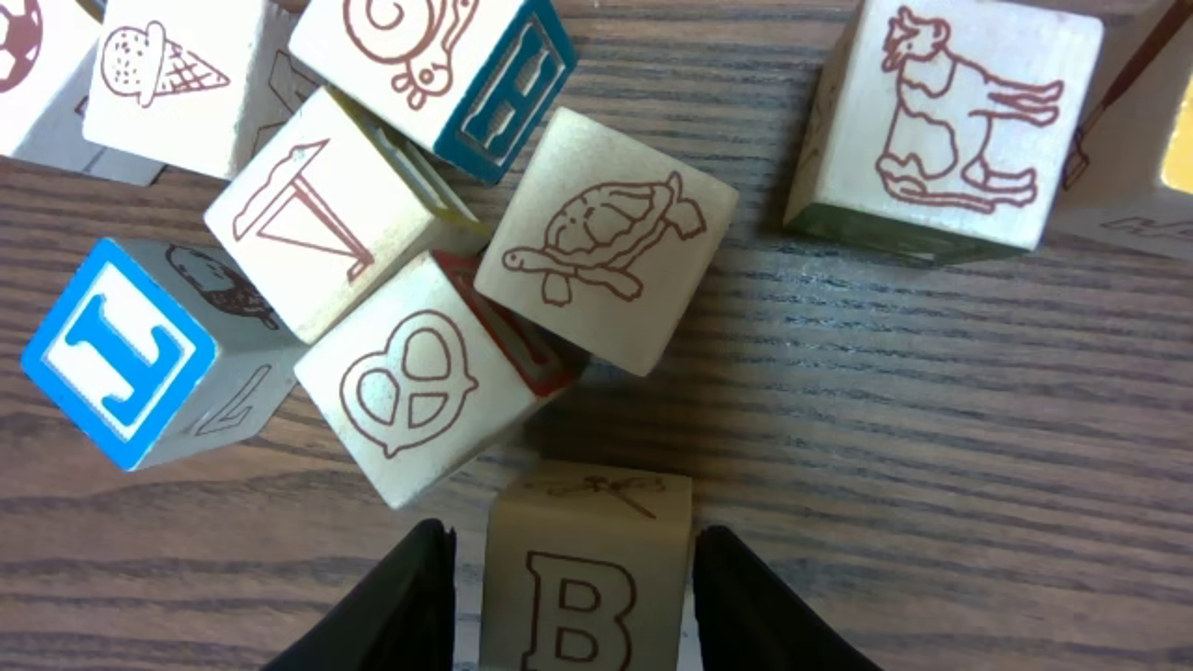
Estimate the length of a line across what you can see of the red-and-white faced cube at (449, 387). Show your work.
Actual span: about 2.9 cm
Edges: (376, 293), (490, 441)
Apparent span = sqrt((490 - 376)^2 + (441 - 293)^2) = 187 px
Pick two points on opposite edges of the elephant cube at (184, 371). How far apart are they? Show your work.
Actual span: about 4.3 cm
Edges: (78, 270), (250, 435)
Apparent span = sqrt((250 - 78)^2 + (435 - 270)^2) = 238 px
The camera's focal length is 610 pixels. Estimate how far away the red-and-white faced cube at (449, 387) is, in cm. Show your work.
Distance from the camera = focal length * actual span / apparent span = 610 * 2.9 / 187 = 9.5 cm
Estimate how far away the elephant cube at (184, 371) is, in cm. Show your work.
Distance from the camera = focal length * actual span / apparent span = 610 * 4.3 / 238 = 11.0 cm
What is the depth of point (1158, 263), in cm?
10.1
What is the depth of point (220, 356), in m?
0.100
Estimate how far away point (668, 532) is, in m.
0.082
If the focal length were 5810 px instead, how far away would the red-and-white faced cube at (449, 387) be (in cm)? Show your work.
Distance from the camera = focal length * actual span / apparent span = 5810 * 2.9 / 187 = 90.1 cm
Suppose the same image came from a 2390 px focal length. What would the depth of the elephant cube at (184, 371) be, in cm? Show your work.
Distance from the camera = focal length * actual span / apparent span = 2390 * 4.3 / 238 = 43.2 cm
